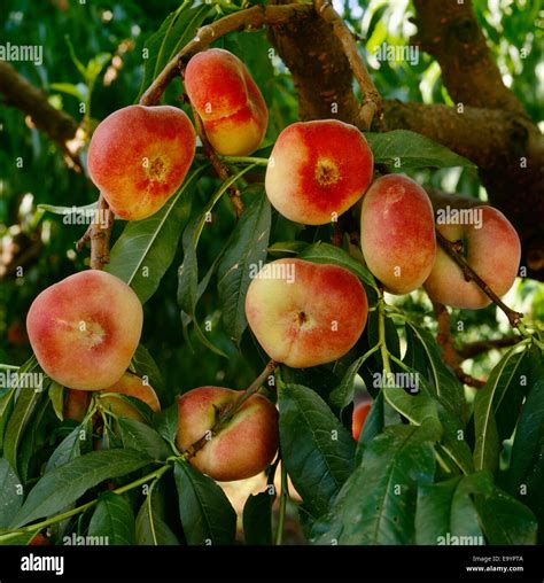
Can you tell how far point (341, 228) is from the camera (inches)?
32.7 in.
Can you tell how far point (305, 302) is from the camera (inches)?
30.5 in.
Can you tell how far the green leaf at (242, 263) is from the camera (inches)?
33.0 in.
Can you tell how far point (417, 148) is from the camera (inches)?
31.7 in.
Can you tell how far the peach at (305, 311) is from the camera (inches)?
30.5 in.
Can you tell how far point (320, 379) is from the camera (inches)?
32.1 in.
